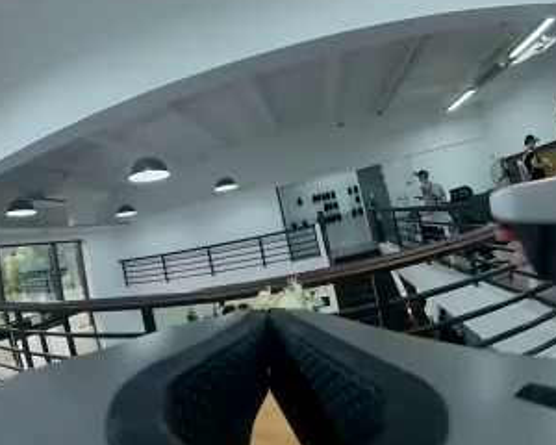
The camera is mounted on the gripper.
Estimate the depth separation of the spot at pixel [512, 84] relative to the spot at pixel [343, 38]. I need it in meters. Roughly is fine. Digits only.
3.8

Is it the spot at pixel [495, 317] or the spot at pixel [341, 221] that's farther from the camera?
spot at pixel [341, 221]

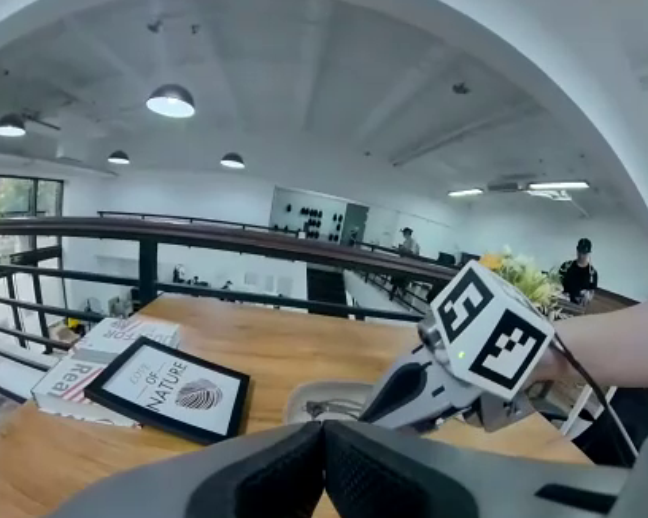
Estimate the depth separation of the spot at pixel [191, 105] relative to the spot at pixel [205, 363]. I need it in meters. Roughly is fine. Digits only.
1.8

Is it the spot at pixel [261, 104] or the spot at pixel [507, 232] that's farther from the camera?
spot at pixel [507, 232]

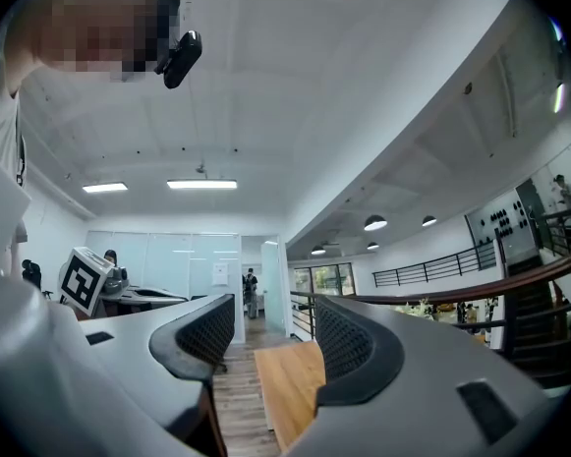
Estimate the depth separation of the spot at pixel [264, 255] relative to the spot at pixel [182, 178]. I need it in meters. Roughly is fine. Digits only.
1.1

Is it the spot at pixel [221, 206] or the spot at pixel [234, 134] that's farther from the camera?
spot at pixel [221, 206]

